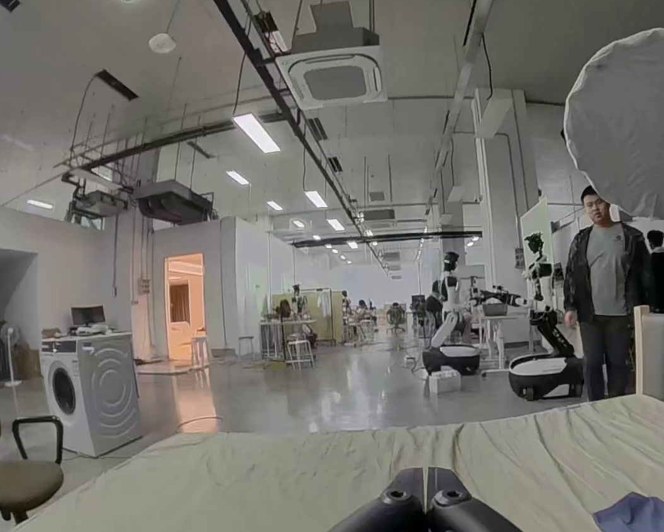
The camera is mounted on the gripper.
What's the z-distance of the spot at [220, 420] from the camera?
about 10.3 feet
I'd like to know which is nearer the camera: the spot at [349, 202] or the spot at [204, 372].
the spot at [204, 372]
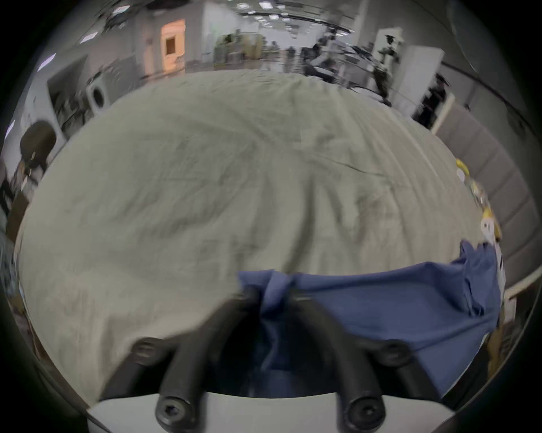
What's the z-distance of the spot at [367, 200] from the camera?
about 0.5 feet
I'd like to know which is nearer the camera: the spot at [212, 168] or the spot at [160, 271].
the spot at [160, 271]
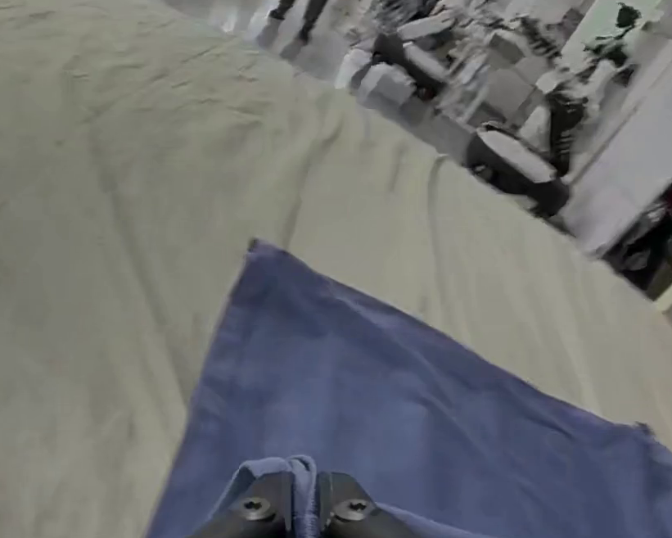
What's the z-distance of the spot at [382, 368] from the camera?
about 1.1 feet
I'd like to know which is nearer the camera: the spot at [493, 257] or the spot at [510, 161].
the spot at [493, 257]
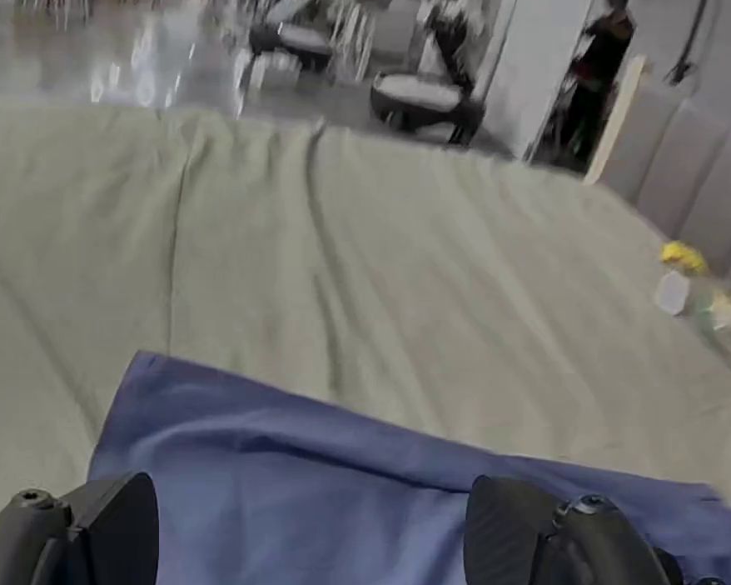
What's the z-distance of the spot at [54, 126] from the camera?
about 2.0 feet
I'd like to know which is nearer the camera: the spot at [223, 196] or the spot at [569, 412].
the spot at [569, 412]
